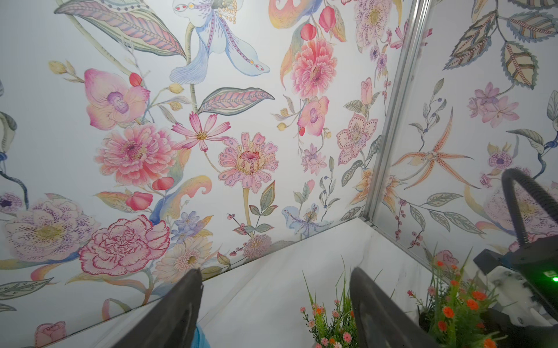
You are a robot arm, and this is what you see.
Input: distance camera the spot at pixel <211, 92>
I need it in millimetres. Number only.
Output: 377
Input: Which of the spot at pixel <362, 241> or the spot at pixel <222, 156> is the shorter distance from the camera?
Output: spot at pixel <222, 156>
Input: Which is farther from the spot the photo was taken from, the spot at pixel <351, 23> or the spot at pixel <254, 259>?
Output: spot at pixel <254, 259>
Input: What's the depth of the spot at pixel <254, 320> in this frame? I need it in millimetres. Number only.
Output: 427
